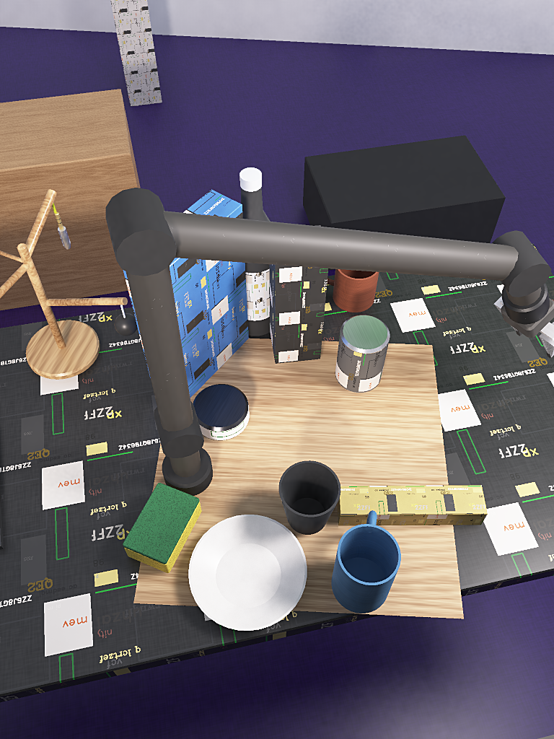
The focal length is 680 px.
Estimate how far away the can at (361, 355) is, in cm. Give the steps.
Actual size ≈ 12.3 cm
Edge pixels: (356, 392), (367, 315)
Size in the image = sqrt((367 - 356)^2 + (392 - 315)^2) = 78 px
Distance from the camera = focal length * actual size / size in the image = 680 * 12.3 / 78 = 107.2 cm
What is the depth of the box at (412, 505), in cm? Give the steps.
Actual size ≈ 5.3 cm
Edge pixels: (412, 486), (412, 525)
Size in the image = 525 - 486 = 39 px
Distance from the camera = focal length * actual size / size in the image = 680 * 5.3 / 39 = 92.4 cm
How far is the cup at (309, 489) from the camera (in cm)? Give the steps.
Actual size ≈ 9.2 cm
Edge pixels: (301, 462), (322, 528)
Size in the image = sqrt((322 - 301)^2 + (528 - 462)^2) = 69 px
Distance from the camera = focal length * actual size / size in the image = 680 * 9.2 / 69 = 90.7 cm
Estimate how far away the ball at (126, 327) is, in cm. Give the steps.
Actual size ≈ 3.3 cm
Edge pixels: (126, 313), (126, 335)
Size in the image = 335 - 313 = 22 px
Distance from the camera = focal length * actual size / size in the image = 680 * 3.3 / 22 = 102.0 cm
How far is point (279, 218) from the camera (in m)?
2.621
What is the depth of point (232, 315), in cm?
104.8
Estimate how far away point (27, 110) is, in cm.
208.3
